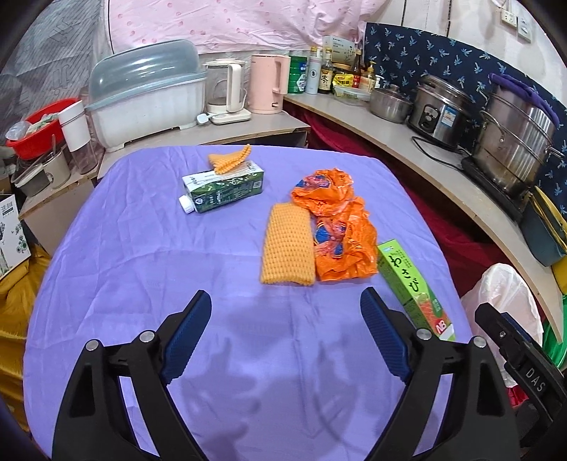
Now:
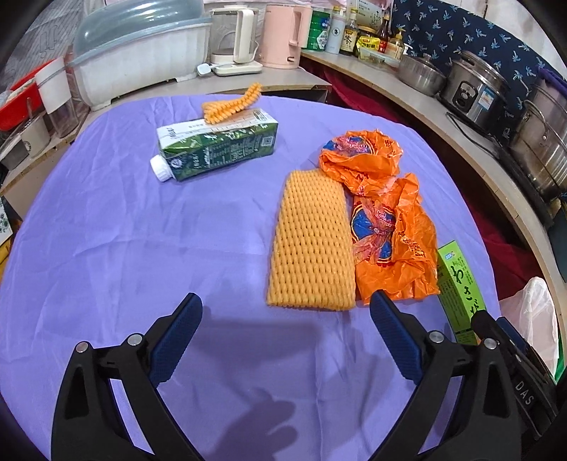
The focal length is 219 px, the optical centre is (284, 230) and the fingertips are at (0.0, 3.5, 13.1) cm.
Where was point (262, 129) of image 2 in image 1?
[253, 177]
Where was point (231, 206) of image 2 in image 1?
[236, 227]
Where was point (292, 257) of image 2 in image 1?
[274, 255]
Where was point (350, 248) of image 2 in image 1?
[311, 248]
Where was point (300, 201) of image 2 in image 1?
[279, 222]
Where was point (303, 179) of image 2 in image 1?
[282, 209]
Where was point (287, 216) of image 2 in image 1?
[271, 232]
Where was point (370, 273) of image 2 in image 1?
[327, 263]
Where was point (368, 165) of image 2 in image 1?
[324, 195]
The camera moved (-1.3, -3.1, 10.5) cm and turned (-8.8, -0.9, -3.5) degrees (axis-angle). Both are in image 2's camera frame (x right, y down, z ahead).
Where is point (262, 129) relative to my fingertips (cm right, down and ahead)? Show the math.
Same point in image 1: (253, 177)
Lens distortion: small
With the camera's turn undone = (253, 177) rotated by (8.8, 0.9, 3.5) degrees = (260, 138)
Parallax in y = 138 - 129 = 9 px, too small to triangulate
Depth by eye ≈ 20.4 cm
Right of the camera ≈ -2.2 cm
Down from the camera ≈ -10.2 cm
Offset = (right, down, depth) - fingertips = (-2.2, -10.2, 20.4) - (0.0, 3.5, 13.1) = (-2.2, -13.7, 7.3) cm
Between the fingers? no
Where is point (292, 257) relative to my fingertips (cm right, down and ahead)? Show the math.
Same point in image 1: (274, 255)
Lens distortion: small
With the camera's turn undone = (274, 255) rotated by (8.8, 0.9, 3.5) degrees = (277, 221)
Parallax in y = 221 - 257 = -36 px
Pixels from centre = 221 - 230 = -9 px
Depth = (focal length × move down - pixels from centre × move ahead) / parallax = (219 × (-3.1) - (-9) × 10.5) / (-36) = (-678.9 - (-94.5)) / (-36) = -584.4 / (-36) = 16.2 cm
Right of the camera = (x - centre x) × depth / focal length = (292 - 284) × 16.2 / 219 = 0.6 cm
Down from the camera = (y - centre y) × depth / focal length = (257 - 230) × 16.2 / 219 = 2.0 cm
Offset = (right, down, depth) - fingertips = (0.6, 2.0, 16.2) - (0.0, 3.5, 13.1) = (0.6, -1.5, 3.1) cm
Between the fingers? no
